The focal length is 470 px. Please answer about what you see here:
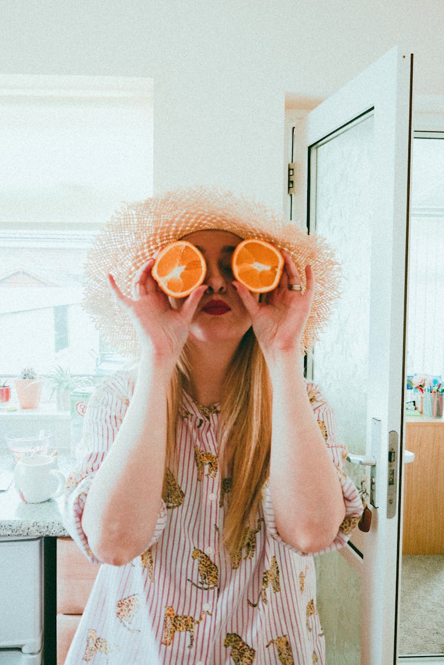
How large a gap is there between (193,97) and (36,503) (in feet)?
5.05

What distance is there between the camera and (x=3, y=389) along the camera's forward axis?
219 cm

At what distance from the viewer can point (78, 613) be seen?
1.46 m

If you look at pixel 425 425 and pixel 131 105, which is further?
pixel 425 425

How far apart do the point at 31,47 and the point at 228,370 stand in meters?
1.50

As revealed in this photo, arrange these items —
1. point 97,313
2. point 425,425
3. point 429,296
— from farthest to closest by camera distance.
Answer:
1. point 429,296
2. point 425,425
3. point 97,313

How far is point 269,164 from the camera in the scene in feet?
5.77

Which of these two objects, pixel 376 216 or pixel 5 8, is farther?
pixel 5 8

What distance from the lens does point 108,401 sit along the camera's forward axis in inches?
35.5

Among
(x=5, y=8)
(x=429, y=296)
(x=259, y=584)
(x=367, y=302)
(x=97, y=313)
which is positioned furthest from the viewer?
(x=429, y=296)

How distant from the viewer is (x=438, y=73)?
1729 mm

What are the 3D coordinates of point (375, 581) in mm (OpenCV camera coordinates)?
(402, 653, 1222)

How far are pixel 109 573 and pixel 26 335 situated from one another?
160cm

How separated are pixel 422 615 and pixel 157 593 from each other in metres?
2.23

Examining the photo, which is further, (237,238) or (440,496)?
(440,496)

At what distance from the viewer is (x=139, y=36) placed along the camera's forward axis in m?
1.70

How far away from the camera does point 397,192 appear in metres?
1.13

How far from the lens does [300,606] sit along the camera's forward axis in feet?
2.84

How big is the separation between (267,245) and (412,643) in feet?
7.43

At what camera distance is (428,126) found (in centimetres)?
178

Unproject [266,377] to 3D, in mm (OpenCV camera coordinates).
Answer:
(90, 92, 948)

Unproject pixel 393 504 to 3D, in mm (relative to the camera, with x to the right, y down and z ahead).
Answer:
(432, 432, 1170)

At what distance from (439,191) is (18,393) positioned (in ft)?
10.8
